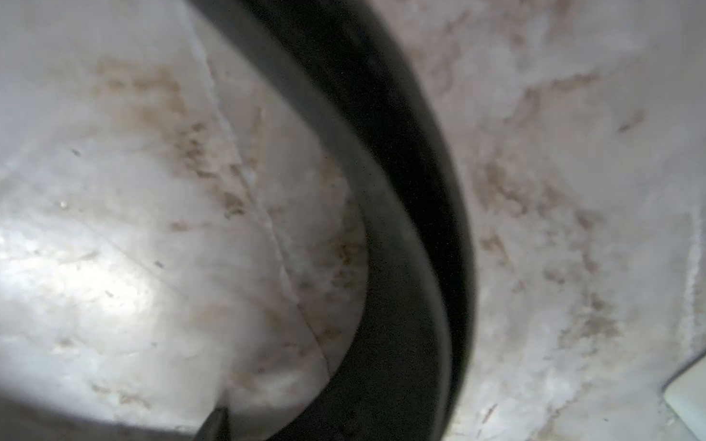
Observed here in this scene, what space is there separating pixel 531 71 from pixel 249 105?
0.200 ft

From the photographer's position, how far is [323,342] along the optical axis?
0.09 meters

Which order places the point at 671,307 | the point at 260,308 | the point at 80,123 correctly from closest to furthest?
1. the point at 80,123
2. the point at 260,308
3. the point at 671,307

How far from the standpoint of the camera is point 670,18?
0.277 feet

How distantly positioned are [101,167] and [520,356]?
0.422 ft

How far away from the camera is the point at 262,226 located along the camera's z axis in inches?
2.79

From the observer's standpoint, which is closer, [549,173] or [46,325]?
[46,325]

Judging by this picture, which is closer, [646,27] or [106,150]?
[106,150]

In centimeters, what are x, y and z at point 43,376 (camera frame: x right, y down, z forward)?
(-7.5, 3.5, 6.6)

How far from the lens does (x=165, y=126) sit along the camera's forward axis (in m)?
0.06

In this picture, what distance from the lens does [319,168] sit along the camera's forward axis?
0.231ft

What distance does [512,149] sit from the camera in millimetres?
84

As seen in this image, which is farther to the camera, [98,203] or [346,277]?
[346,277]

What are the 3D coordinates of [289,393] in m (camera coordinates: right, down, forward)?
(-0.019, 0.048, 0.090)

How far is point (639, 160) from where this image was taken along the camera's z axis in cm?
9.7

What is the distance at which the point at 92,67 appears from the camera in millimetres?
51

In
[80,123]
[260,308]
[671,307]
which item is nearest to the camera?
[80,123]

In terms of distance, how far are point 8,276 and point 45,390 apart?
3.1cm

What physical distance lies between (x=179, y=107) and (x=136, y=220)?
24 millimetres

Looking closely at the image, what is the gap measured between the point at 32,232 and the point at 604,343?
6.64 inches

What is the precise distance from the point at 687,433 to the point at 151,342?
23.1 cm

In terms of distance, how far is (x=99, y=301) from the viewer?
6.4cm

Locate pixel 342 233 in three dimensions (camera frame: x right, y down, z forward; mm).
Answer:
(-3, 3, 78)
